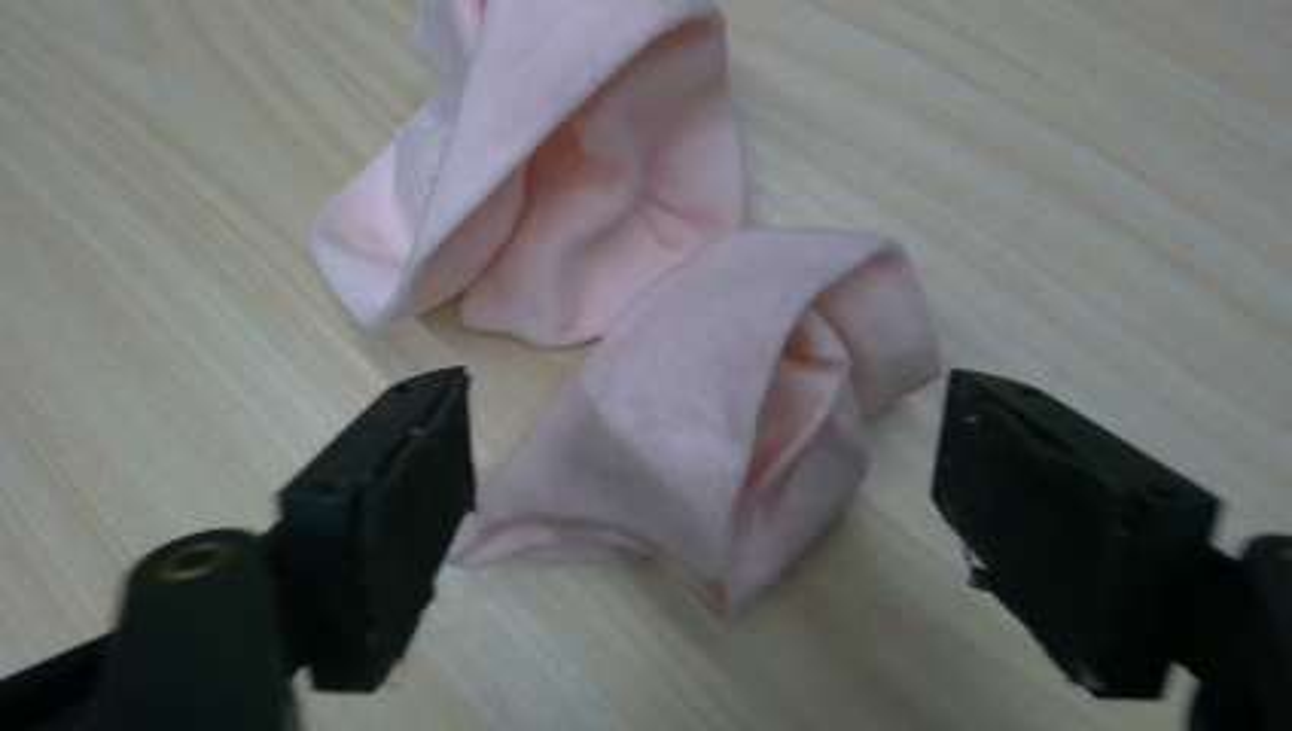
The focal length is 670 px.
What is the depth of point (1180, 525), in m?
0.060
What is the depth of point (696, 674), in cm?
13.5
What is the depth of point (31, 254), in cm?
17.9
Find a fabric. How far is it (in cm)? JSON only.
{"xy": [550, 187], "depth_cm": 13.8}
